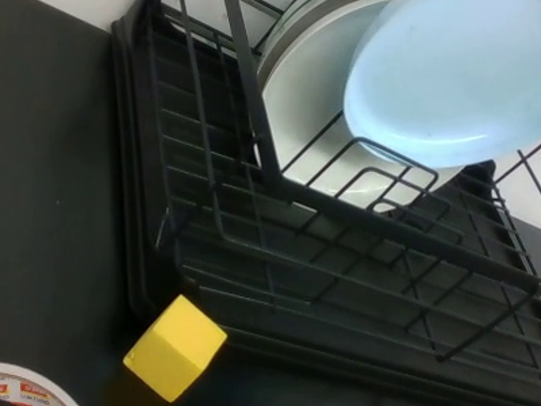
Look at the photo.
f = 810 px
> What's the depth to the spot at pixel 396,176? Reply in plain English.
Depth: 62.6 cm.
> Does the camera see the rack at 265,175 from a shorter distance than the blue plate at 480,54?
yes
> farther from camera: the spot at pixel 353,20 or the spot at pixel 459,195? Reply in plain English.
My answer is the spot at pixel 459,195.
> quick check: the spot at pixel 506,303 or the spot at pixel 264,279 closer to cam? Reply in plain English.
The spot at pixel 264,279 is nearer the lens.
